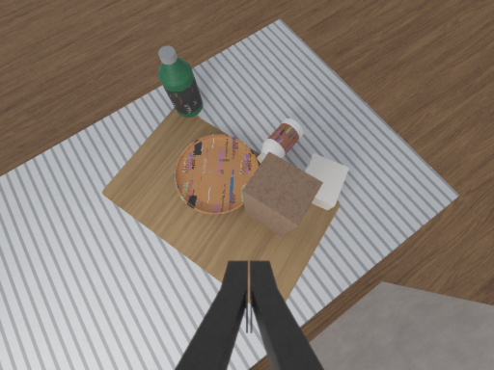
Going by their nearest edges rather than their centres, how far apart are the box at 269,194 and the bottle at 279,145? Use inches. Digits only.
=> 1.7
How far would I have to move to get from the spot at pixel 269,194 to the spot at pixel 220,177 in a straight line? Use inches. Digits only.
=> 8.8
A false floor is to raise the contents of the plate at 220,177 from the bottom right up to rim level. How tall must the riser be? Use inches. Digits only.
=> 0.5
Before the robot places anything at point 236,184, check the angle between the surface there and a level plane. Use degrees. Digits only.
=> 0
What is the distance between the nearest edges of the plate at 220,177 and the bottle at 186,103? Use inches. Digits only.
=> 2.7
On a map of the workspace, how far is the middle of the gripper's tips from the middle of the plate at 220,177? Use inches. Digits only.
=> 7.4
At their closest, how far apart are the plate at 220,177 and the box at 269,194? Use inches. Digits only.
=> 0.4
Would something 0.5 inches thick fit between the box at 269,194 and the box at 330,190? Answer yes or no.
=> yes
